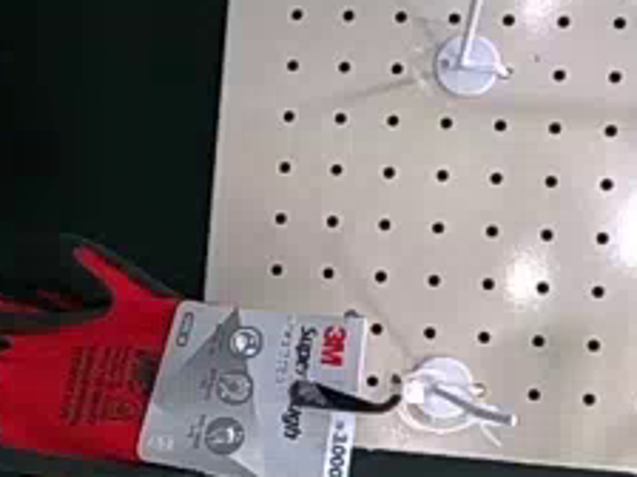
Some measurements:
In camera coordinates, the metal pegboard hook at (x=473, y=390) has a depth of 34 cm.
